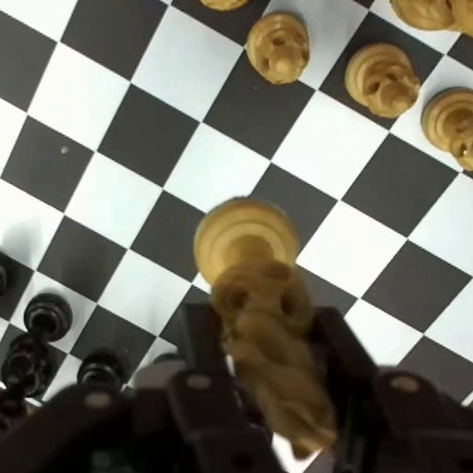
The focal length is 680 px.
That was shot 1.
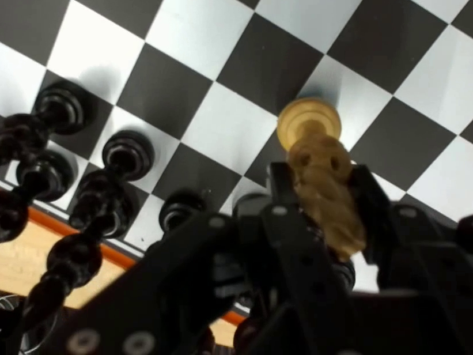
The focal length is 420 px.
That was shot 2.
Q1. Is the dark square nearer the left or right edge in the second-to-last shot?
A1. left

